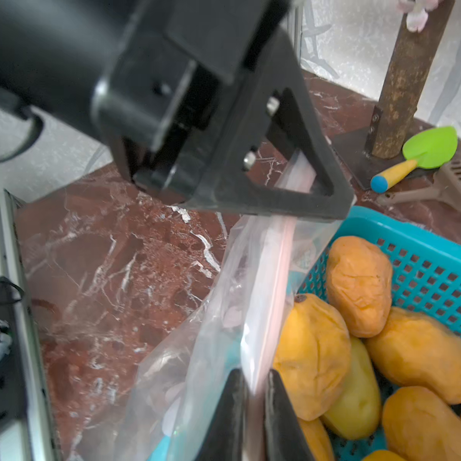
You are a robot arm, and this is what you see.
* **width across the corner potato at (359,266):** 6 cm
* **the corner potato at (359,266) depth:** 22 cm
